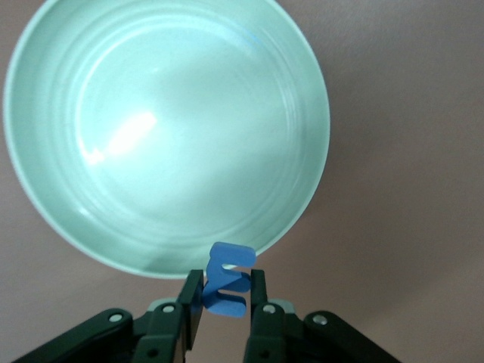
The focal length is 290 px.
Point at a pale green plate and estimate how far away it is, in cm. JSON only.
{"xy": [166, 136], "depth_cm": 20.6}
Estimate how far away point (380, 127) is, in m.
0.23
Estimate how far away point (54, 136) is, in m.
0.19
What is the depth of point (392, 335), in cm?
28.6
